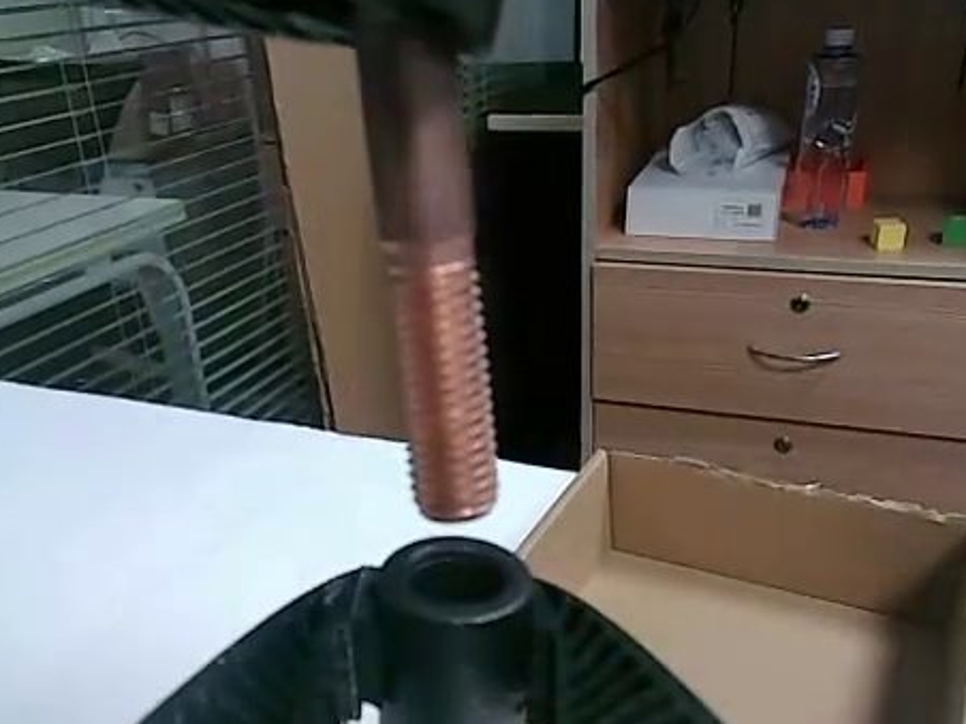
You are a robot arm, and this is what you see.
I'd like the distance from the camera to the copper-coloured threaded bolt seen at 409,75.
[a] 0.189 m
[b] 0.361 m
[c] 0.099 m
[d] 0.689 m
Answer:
c
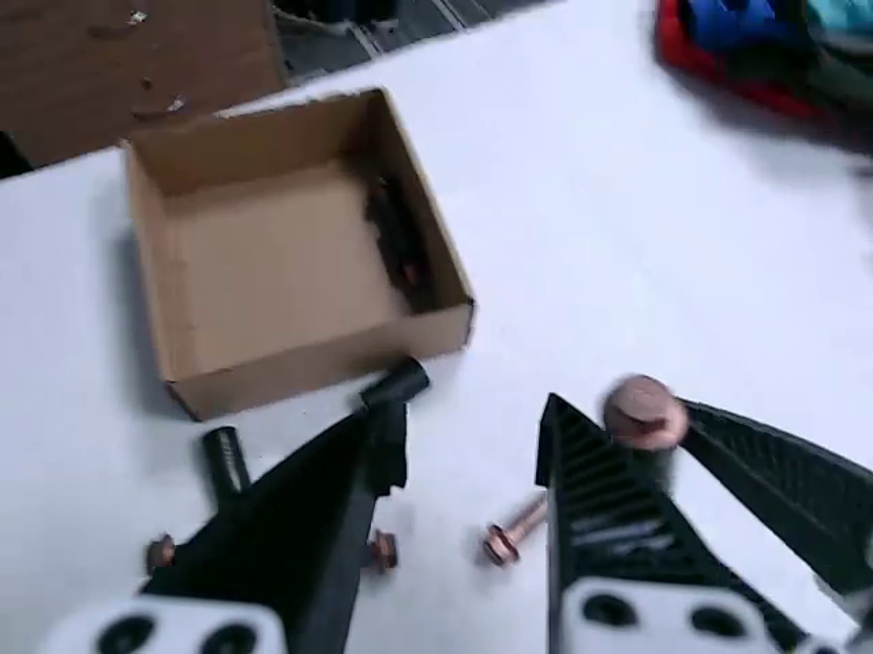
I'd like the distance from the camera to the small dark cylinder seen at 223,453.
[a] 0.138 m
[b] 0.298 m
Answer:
b
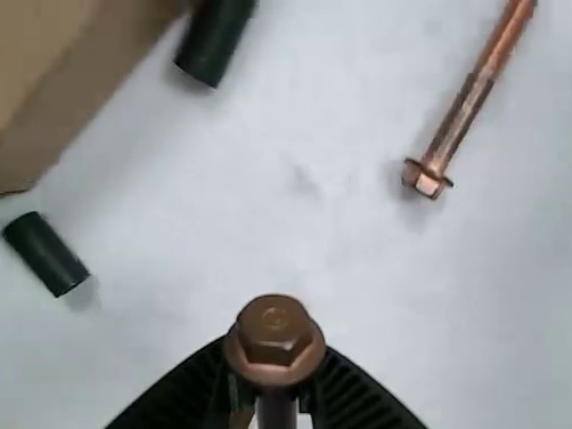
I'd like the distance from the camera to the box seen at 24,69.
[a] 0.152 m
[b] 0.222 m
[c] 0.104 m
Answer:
a
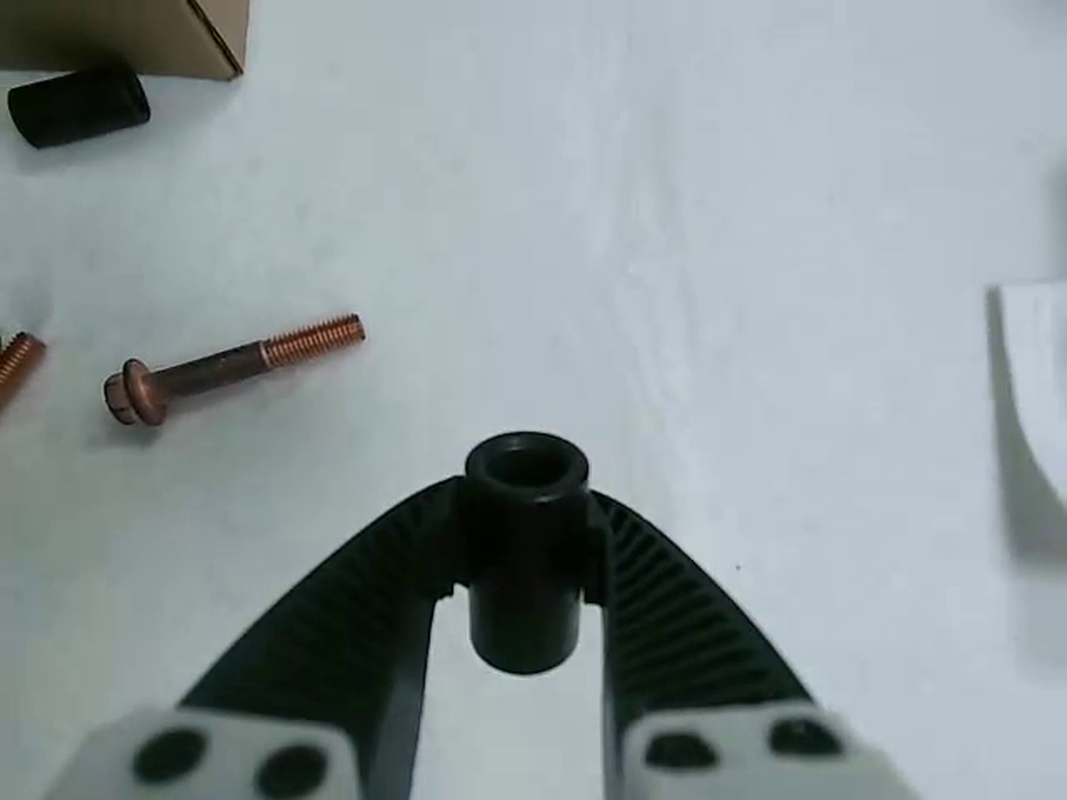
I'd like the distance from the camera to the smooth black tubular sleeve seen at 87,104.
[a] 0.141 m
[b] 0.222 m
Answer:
b
